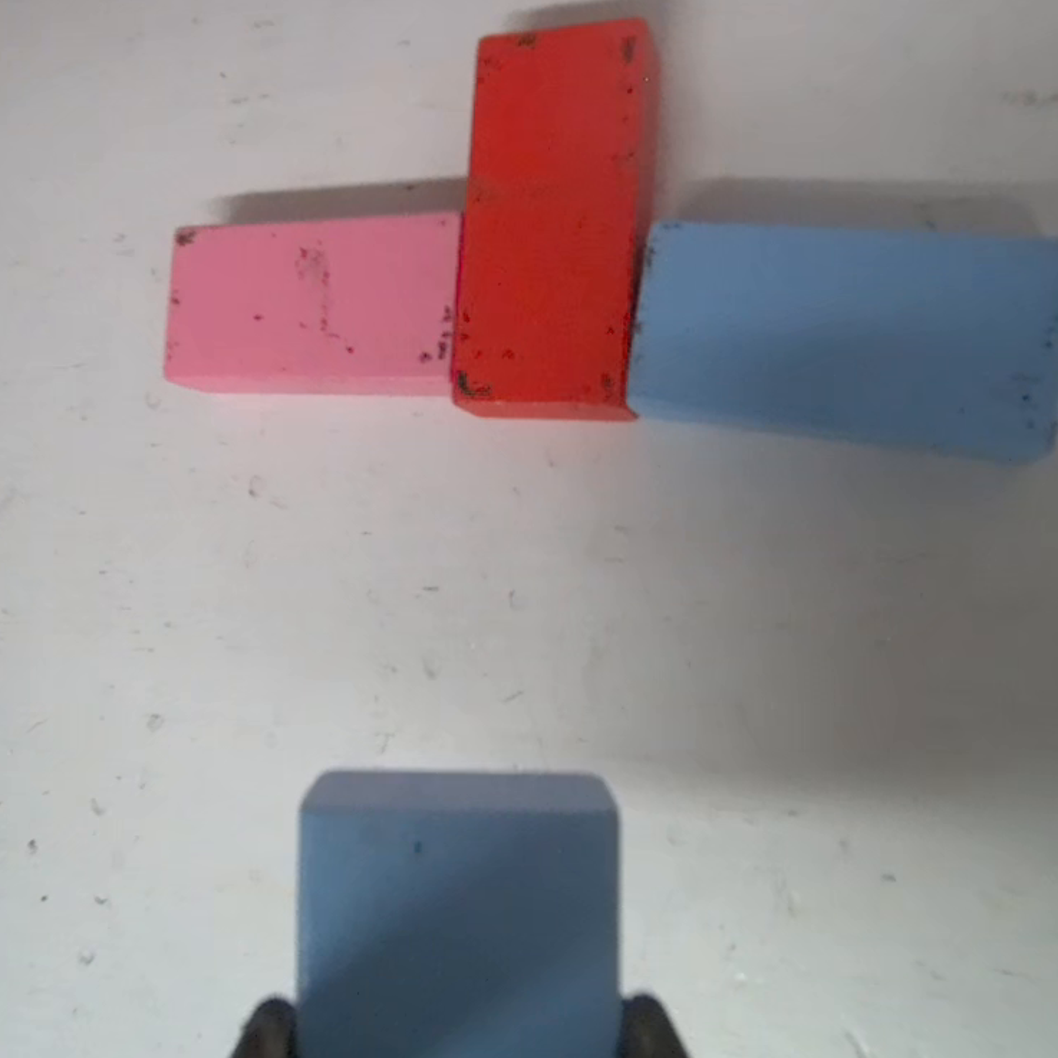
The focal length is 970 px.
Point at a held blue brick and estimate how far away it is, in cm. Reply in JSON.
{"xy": [460, 913], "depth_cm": 8.4}
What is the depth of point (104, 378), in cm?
20.9
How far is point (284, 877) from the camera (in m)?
0.186
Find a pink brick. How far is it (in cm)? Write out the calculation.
Position in the image: (310, 302)
Endpoints: (310, 393), (314, 221)
Size in pixels = sqrt((314 - 310)**2 + (393 - 221)**2) = 172 px
Real size ~ 2.9 cm
Distance from the camera = focal length * real size / size in pixels = 970 * 2.9 / 172 = 16.4 cm
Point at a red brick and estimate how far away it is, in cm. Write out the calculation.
Position in the image: (550, 220)
Endpoints: (538, 416), (577, 23)
Size in pixels = sqrt((577 - 538)**2 + (416 - 23)**2) = 395 px
Real size ~ 6.1 cm
Distance from the camera = focal length * real size / size in pixels = 970 * 6.1 / 395 = 15.0 cm
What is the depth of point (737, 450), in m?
0.161
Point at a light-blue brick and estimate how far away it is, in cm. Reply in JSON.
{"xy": [859, 342], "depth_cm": 14.2}
